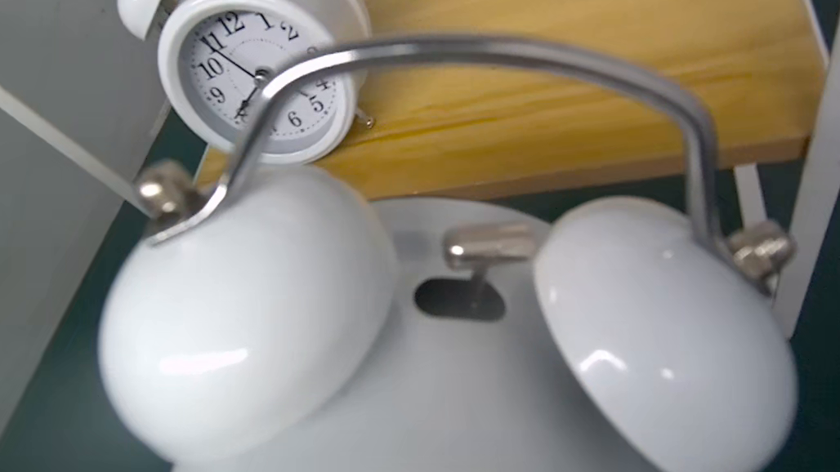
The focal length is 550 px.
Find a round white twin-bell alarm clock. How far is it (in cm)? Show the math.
Pixel: (432, 391)
Endpoints: (105, 386), (793, 365)
Span in the image = √((793 − 105)² + (386 − 365)²) = 688 px
True span ≈ 8.7 cm
Depth = focal length × true span / span in the image = 550 × 8.7 / 688 = 7.0 cm
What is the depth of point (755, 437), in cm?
6.8
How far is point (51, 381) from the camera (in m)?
0.538
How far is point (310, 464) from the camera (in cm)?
6.4
